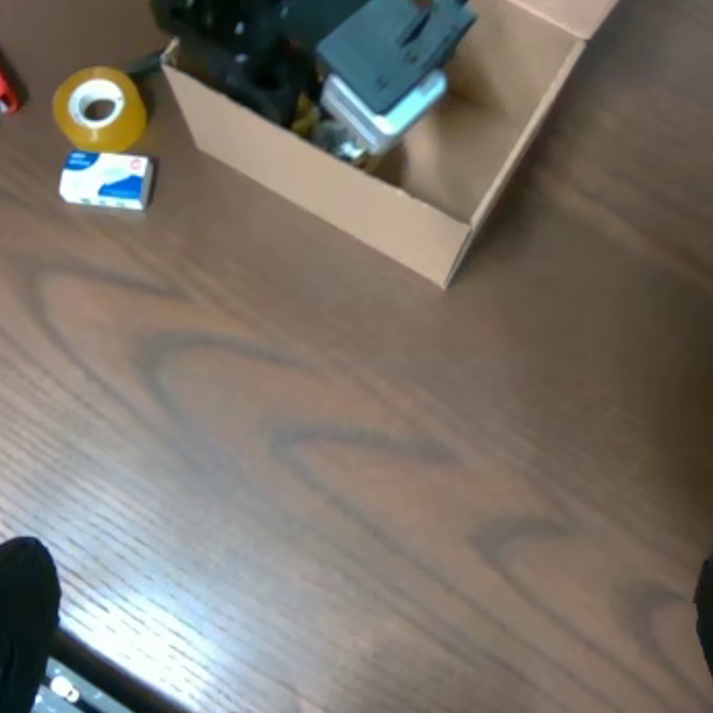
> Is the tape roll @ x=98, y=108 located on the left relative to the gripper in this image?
yep
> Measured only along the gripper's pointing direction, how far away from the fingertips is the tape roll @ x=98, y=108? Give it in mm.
398
